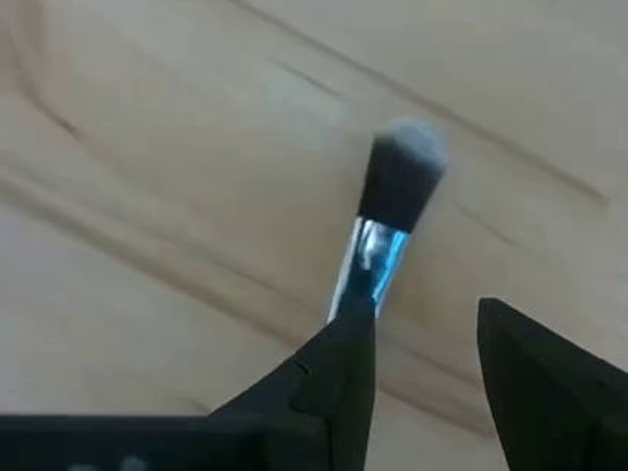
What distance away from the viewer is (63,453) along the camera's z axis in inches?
1.55

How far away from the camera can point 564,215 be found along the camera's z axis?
0.12 m

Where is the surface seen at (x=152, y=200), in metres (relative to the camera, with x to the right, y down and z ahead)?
(-0.041, -0.009, 0.131)

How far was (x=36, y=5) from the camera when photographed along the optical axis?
0.430 ft

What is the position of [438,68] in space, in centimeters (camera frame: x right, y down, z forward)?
(3.2, -4.3, 12.2)

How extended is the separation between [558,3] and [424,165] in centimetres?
5.5

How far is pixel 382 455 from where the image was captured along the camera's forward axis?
128mm

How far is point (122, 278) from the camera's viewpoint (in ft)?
0.43

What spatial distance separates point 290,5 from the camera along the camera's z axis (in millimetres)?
125

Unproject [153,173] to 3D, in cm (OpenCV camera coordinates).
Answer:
(-4.0, -1.6, 13.0)

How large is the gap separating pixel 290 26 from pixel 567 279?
98 mm

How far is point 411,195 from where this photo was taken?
0.406 ft

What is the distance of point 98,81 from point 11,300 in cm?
6.0

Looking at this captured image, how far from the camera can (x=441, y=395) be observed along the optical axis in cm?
12.6

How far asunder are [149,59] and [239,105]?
0.083ft

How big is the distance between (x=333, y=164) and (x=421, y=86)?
3.0 cm

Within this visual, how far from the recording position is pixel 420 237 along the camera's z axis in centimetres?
12.4

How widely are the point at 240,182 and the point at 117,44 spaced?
46 millimetres
